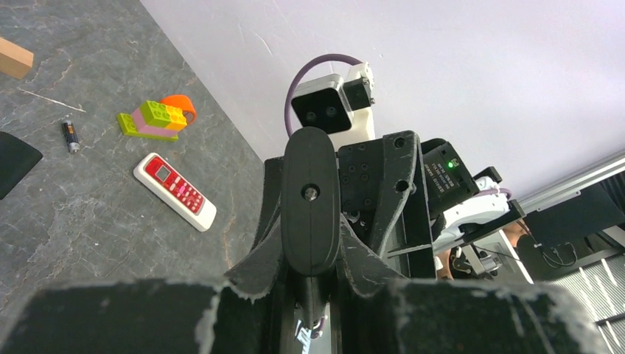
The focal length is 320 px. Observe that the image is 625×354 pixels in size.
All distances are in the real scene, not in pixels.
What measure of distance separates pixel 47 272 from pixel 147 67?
413 millimetres

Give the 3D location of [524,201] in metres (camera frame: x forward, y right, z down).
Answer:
(0.779, 0.510, 0.058)

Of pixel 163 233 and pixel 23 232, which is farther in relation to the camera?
pixel 163 233

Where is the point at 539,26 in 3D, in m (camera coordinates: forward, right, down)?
(0.642, 0.451, -0.308)

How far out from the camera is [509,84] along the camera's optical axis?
0.69 m

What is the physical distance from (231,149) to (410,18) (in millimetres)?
470

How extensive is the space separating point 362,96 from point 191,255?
0.33 meters

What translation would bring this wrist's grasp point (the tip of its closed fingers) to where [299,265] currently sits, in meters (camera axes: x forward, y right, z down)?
(-0.071, -0.002, 0.003)

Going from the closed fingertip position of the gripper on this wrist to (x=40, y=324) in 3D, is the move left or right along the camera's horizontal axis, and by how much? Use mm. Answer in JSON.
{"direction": "left", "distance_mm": 26}

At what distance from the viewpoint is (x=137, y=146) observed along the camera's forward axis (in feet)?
1.51

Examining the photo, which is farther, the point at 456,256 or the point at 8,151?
the point at 456,256

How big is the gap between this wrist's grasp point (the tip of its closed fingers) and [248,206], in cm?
49.7

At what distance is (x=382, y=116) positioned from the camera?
0.75 m

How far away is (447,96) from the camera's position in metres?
0.72

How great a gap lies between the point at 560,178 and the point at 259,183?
71.8cm

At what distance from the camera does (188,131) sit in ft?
1.92

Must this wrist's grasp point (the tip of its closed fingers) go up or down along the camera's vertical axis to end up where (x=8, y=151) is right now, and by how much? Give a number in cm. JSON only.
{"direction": "up", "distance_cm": 4.4}

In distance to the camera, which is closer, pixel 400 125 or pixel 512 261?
pixel 400 125

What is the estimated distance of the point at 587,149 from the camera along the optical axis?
0.73 meters

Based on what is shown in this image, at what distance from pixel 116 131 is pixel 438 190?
42.6 cm

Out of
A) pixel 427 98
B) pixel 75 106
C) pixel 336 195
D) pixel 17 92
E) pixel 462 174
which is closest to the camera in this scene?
pixel 336 195

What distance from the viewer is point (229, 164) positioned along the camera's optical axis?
0.65 m

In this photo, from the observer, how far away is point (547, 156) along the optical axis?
2.444 feet

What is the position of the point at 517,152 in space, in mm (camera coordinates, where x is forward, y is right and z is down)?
(749, 472, -61)

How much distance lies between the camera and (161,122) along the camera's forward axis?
0.46 metres

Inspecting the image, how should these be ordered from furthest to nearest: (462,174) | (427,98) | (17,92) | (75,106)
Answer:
(427,98) → (75,106) → (17,92) → (462,174)
